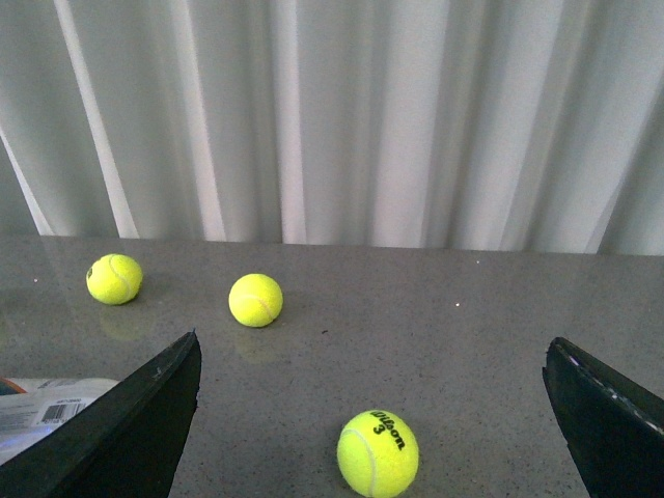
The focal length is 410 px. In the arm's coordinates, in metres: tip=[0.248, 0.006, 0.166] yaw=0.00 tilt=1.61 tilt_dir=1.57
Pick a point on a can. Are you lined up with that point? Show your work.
Can: at (42, 406)
Spot straight below the gripper: below the picture
Offset right in the picture ~ -0.240 m
Offset up in the picture ~ 0.150 m
Picture right, in the arm's axes = (cos(yaw), sin(yaw)) = (cos(0.00), sin(0.00)) = (1.000, 0.000)
Picture up, in the arm's axes = (-sin(yaw), cos(yaw)) = (0.000, 1.000)
Move = offset right * picture right + offset up * picture up = -0.240 * (1.000, 0.000) + 0.150 * (0.000, 1.000) = (-0.240, 0.150) m
Goal = tip + move = (0.248, 0.006) + (-0.240, 0.150) = (0.008, 0.156) m
Length of the move = sqrt((-0.240)**2 + 0.150**2) = 0.283 m
Lined up (within 0.02 m)? 0.283 >= 0.02, so no
